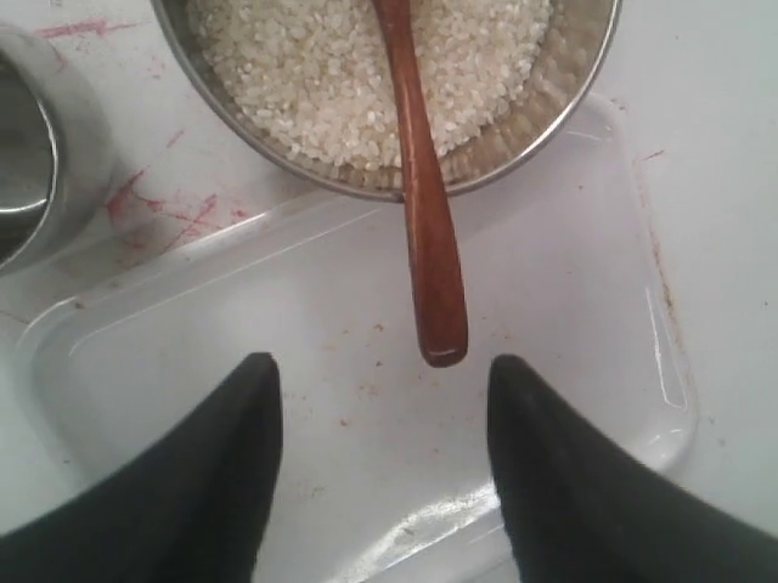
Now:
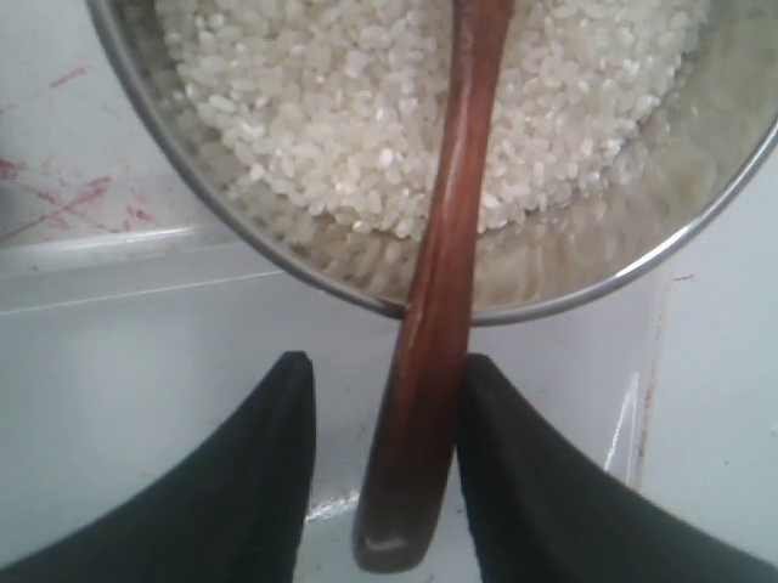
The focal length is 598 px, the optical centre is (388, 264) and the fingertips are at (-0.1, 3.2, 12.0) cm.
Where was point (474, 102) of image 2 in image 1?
[402, 60]
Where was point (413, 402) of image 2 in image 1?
[423, 242]
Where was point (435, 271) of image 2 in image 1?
[411, 163]
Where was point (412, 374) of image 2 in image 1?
[418, 227]
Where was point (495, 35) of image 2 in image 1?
[403, 18]
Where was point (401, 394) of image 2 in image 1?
[415, 241]
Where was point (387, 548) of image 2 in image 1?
[443, 353]
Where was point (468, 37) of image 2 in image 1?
[389, 25]
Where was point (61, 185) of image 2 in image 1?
[188, 207]
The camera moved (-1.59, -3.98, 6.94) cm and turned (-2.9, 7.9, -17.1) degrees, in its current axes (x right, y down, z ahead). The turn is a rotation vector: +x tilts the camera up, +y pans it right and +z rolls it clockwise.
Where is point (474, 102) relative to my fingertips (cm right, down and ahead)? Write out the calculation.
In image 1: (402, 60)
Lens distortion: small
With the camera's turn undone = (402, 60) rotated by (2.9, -7.9, 17.1) degrees = (385, 27)
Disparity in x = 385 - 474 = -89 px
Pixels from centre = 385 - 388 = -3 px
Depth = (focal length * move right - pixels from centre * move ahead) / disparity = (598 * (-1.59) - (-3) * 6.94) / (-89) = (-950.82 - (-20.82)) / (-89) = -930 / (-89) = 10.4 cm
Right of the camera = (x - centre x) * depth / focal length = (474 - 388) * 10.4 / 598 = 1.5 cm
Down from the camera = (y - centre y) * depth / focal length = (102 - 264) * 10.4 / 598 = -2.8 cm
Offset = (right, down, depth) - fingertips = (1.5, -2.8, 10.4) - (-0.1, 3.2, 12.0) = (1.6, -6.0, -1.6) cm
Between the fingers? no
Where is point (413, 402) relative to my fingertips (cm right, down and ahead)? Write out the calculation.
In image 1: (423, 242)
Lens distortion: small
With the camera's turn undone = (423, 242) rotated by (2.9, -7.9, 17.1) degrees = (351, 211)
Disparity in y = 211 - 402 = -191 px
Pixels from centre = 211 - 264 = -53 px
Depth = (focal length * move down - pixels from centre * move ahead) / disparity = (598 * (-3.98) - (-53) * 6.94) / (-191) = (-2380.04 - (-367.82)) / (-191) = -2012.22 / (-191) = 10.5 cm
Right of the camera = (x - centre x) * depth / focal length = (413 - 388) * 10.5 / 598 = 0.4 cm
Down from the camera = (y - centre y) * depth / focal length = (402 - 264) * 10.5 / 598 = 2.4 cm
Offset = (right, down, depth) - fingertips = (0.4, 2.4, 10.5) - (-0.1, 3.2, 12.0) = (0.5, -0.8, -1.5) cm
Between the fingers? maybe
